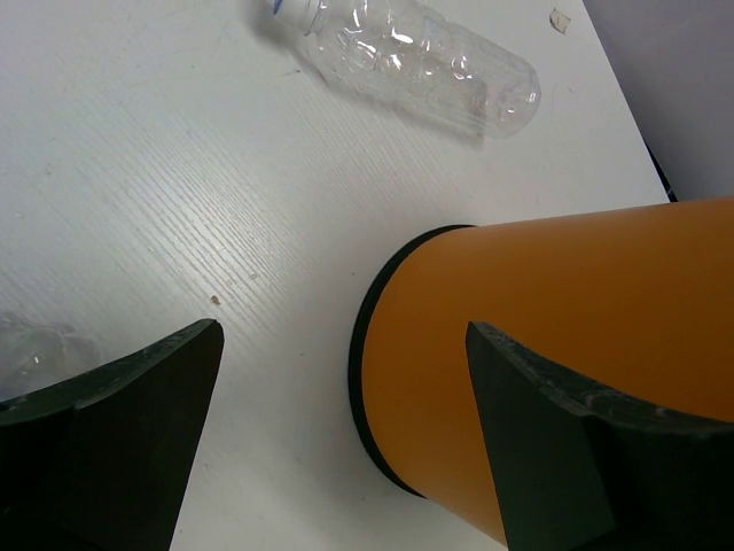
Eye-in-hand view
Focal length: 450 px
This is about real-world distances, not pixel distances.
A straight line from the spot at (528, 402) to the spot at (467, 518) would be 20.6 cm long.
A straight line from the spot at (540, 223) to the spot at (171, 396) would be 23.0 cm long.
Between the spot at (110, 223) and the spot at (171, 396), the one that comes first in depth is the spot at (171, 396).
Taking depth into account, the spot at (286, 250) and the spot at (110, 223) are 10.7 cm apart.
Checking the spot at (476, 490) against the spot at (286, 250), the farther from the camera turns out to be the spot at (286, 250).
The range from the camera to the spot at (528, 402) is 9.8 cm.
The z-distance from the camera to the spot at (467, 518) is 26.7 cm.
